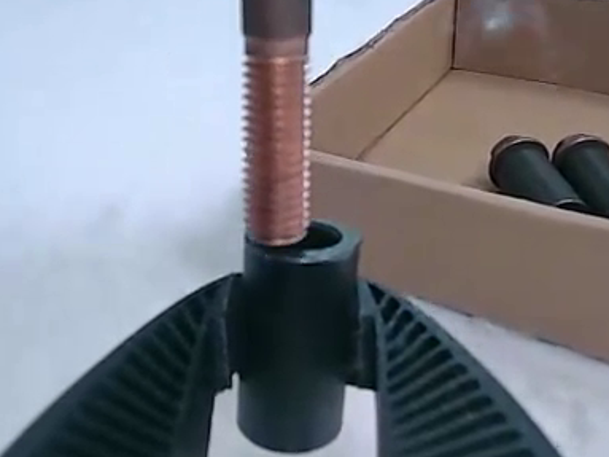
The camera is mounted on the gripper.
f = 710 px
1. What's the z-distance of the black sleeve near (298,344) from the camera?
Approx. 11.7 cm.
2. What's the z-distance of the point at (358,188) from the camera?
Approx. 19.2 cm.
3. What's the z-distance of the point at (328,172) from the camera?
Approx. 19.5 cm.
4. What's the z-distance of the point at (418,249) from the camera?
Approx. 19.2 cm.
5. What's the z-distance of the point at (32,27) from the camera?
Approx. 44.9 cm.
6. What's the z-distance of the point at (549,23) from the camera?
Approx. 28.8 cm.
